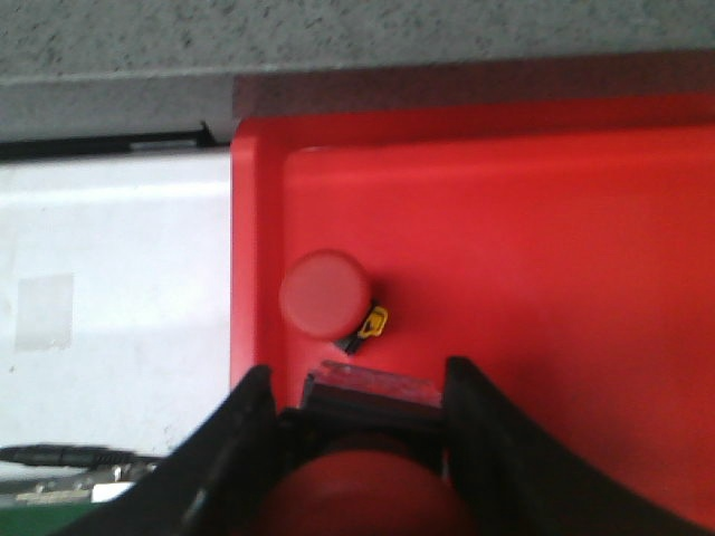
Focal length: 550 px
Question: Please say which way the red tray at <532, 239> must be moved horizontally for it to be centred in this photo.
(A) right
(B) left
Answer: B

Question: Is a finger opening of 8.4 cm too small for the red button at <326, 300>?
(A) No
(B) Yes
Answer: A

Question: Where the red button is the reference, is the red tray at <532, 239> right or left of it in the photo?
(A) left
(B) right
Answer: B

